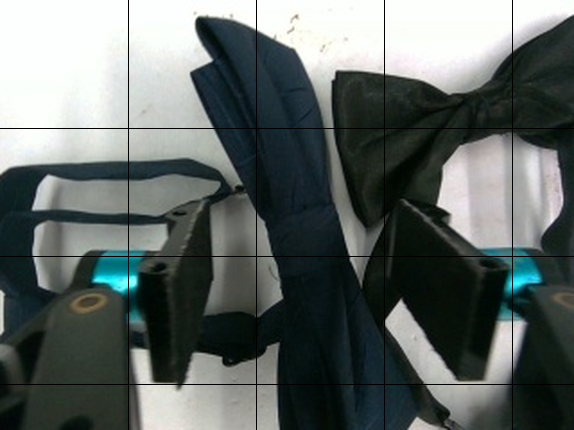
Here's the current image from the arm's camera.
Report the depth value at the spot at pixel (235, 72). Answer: ~8.9 cm
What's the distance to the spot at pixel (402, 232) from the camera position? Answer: ~9.3 cm
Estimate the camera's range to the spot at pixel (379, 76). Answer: ~11.7 cm
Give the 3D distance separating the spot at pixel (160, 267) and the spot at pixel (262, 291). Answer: ~6.1 cm
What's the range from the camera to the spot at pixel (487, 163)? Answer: ~13.5 cm
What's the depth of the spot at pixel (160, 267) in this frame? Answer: ~6.9 cm
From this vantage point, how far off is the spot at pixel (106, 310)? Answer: ~6.3 cm
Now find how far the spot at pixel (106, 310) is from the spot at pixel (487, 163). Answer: ~12.5 cm
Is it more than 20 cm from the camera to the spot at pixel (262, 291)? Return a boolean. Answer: false
